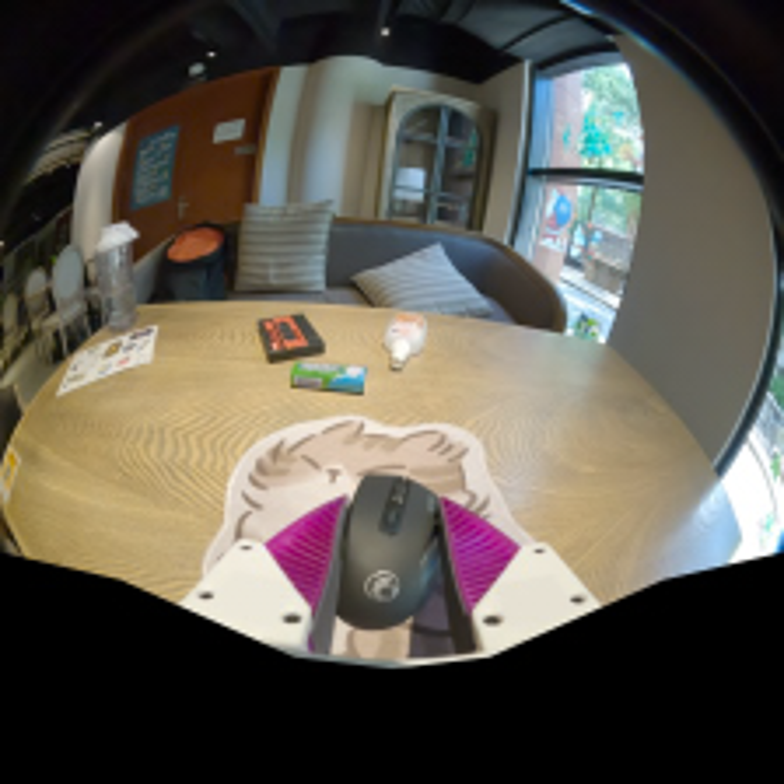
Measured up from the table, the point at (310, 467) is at 0 inches.
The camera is 8 inches above the table.
